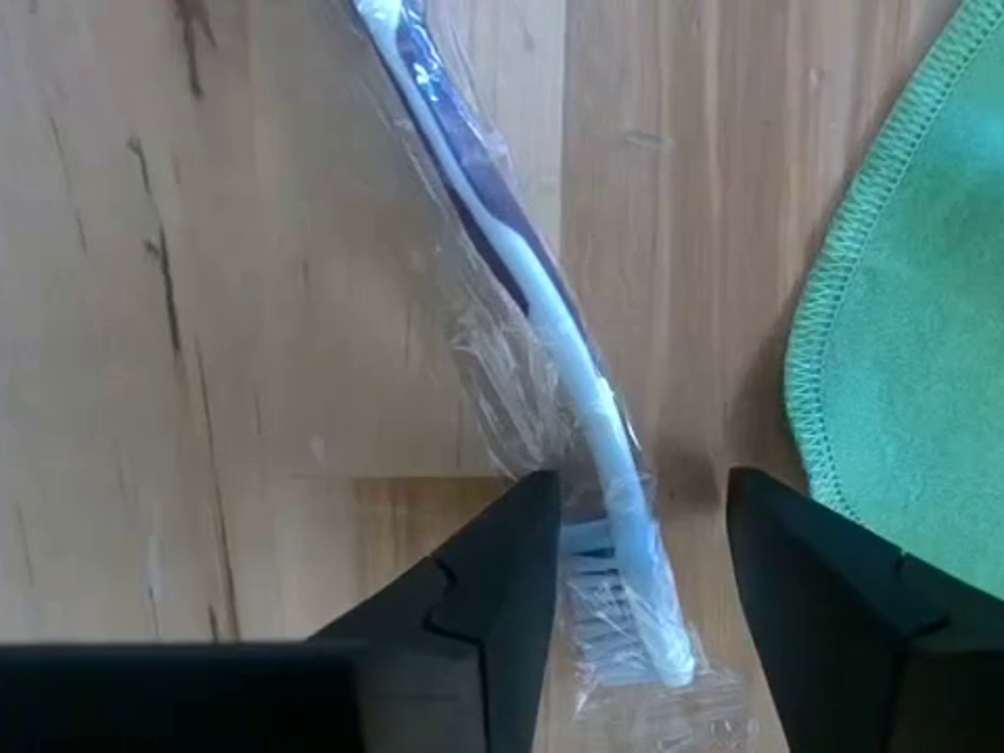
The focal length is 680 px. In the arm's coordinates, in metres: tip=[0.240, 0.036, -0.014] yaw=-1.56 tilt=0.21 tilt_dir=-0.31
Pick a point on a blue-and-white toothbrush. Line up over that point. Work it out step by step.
Blue-and-white toothbrush: at (632, 639)
Going straight down, the gripper lands at: (654, 491)
Gap right in the image ≈ -0.005 m
Gap up in the image ≈ -0.020 m
Image right, in the arm's axes = (cos(yaw), sin(yaw)) = (cos(-1.56), sin(-1.56)) = (0.011, -1.000)
Image up, in the arm's axes = (-sin(yaw), cos(yaw)) = (1.000, 0.011)
Move = gap right * image right + gap up * image up = -0.005 * (0.011, -1.000) + (-0.020) * (1.000, 0.011) = (-0.020, 0.005) m
Goal = tip + move = (0.240, 0.036) + (-0.020, 0.005) = (0.220, 0.041) m
Distance to move = sqrt((-0.020)^2 + 0.005^2) = 0.021 m
Lined up before moving (within 0.02 m)? 0.021 >= 0.02, so no
